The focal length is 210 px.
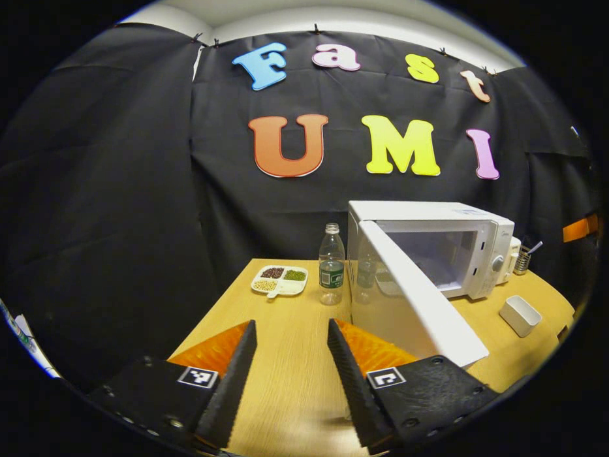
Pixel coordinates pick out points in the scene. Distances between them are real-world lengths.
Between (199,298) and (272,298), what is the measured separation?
45.1cm

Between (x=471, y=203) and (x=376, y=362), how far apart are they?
1.010 meters

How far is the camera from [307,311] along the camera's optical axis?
443 millimetres

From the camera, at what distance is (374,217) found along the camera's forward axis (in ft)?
1.229

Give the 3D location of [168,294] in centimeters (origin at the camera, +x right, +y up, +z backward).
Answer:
(-50.6, -27.6, -62.1)

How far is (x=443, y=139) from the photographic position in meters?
0.696

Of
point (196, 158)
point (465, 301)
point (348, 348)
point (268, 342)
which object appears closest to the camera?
point (348, 348)

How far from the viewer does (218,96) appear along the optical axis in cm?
65.8

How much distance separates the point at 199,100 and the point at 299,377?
1.073m

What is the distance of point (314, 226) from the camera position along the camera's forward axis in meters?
0.786

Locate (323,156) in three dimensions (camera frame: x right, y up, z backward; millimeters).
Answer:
(72, 307, -739)

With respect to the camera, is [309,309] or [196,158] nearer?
[309,309]

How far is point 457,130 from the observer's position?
2.203ft

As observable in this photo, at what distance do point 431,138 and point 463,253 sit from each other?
2.016 ft

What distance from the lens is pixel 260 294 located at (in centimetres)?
51.2

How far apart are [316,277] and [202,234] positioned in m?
0.486

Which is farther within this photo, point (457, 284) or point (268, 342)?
point (457, 284)

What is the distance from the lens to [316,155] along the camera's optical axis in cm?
73.8

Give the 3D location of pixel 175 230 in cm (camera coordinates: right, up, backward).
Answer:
(-46.5, -0.5, -65.4)

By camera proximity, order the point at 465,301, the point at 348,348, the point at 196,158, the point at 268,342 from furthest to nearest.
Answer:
the point at 196,158 → the point at 465,301 → the point at 268,342 → the point at 348,348

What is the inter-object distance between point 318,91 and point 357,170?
41.2cm

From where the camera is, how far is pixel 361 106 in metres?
0.691

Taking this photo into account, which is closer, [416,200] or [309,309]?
[309,309]
